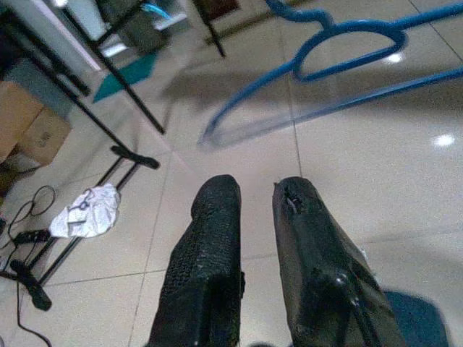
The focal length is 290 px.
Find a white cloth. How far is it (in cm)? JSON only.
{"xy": [90, 216], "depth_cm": 112.3}
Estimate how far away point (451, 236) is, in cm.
66.0
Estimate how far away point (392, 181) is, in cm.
78.8
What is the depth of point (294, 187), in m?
0.080
